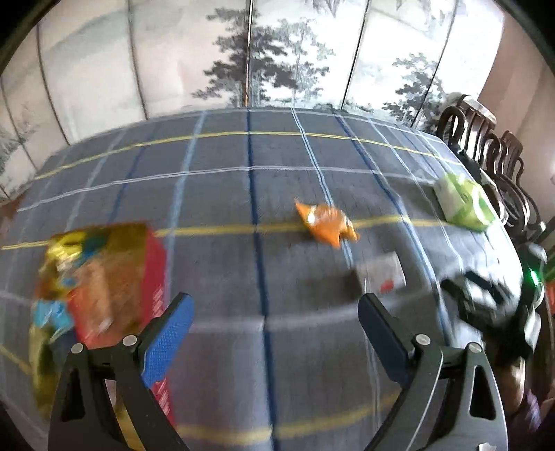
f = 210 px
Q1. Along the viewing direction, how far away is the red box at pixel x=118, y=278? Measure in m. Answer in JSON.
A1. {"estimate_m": 0.178}

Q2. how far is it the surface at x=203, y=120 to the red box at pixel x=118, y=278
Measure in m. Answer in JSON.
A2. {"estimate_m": 0.357}

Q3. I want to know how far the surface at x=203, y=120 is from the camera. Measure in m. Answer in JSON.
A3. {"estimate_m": 0.390}

